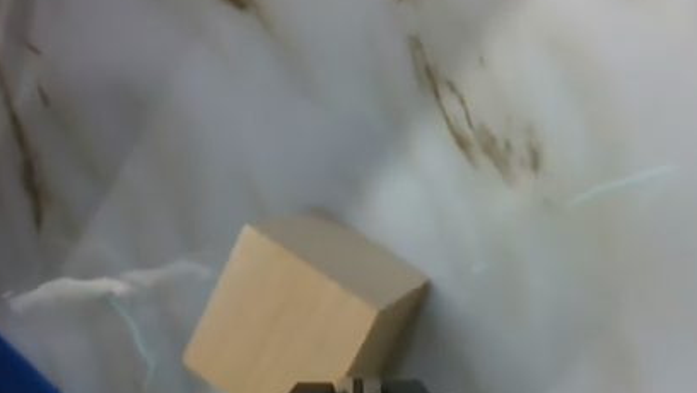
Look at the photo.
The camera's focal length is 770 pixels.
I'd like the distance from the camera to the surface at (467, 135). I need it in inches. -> The camera sees the surface at (467, 135) at a depth of 11.8 inches.
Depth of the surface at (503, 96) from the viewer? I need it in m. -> The range from the camera to the surface at (503, 96) is 0.293 meters.
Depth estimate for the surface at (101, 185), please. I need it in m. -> The z-distance from the camera to the surface at (101, 185) is 0.378 meters.
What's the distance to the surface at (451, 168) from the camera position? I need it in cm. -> The surface at (451, 168) is at a depth of 30.3 centimeters.
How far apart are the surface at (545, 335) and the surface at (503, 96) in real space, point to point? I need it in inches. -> A string stretched from the surface at (545, 335) to the surface at (503, 96) would measure 3.6 inches.
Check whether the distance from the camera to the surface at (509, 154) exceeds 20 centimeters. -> Yes.
